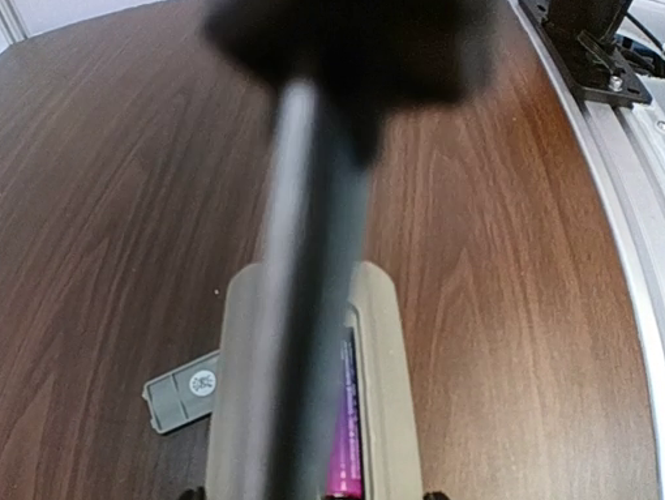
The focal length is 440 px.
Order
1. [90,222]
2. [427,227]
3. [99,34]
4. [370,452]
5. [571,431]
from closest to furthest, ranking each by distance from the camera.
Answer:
1. [370,452]
2. [571,431]
3. [427,227]
4. [90,222]
5. [99,34]

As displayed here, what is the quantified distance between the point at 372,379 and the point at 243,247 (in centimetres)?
12.7

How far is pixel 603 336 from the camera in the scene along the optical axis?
0.543 feet

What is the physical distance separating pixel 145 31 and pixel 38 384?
39.5cm

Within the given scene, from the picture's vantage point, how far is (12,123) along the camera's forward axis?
0.34m

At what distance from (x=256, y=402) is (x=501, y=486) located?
101mm

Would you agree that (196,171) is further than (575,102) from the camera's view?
No

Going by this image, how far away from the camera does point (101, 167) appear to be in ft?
0.87

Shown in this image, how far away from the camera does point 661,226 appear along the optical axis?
0.653 feet

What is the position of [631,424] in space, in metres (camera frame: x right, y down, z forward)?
(0.123, 0.067, 0.140)

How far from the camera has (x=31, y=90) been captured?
1.234 ft

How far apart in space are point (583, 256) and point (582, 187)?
51 mm

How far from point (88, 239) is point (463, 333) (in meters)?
0.20

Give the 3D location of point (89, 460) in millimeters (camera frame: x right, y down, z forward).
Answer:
(-101, 86, 148)

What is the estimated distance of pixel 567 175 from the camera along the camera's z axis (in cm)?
22.7

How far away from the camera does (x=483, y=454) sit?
0.466ft

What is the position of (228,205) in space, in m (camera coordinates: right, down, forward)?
(-0.055, -0.024, 0.229)

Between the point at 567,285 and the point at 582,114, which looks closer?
the point at 567,285

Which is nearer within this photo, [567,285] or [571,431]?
[571,431]

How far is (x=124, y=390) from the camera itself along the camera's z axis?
16.7cm

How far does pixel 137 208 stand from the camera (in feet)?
0.77

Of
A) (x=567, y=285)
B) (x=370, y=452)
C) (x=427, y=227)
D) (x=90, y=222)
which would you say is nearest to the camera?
(x=370, y=452)

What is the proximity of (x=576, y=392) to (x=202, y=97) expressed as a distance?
11.73 inches
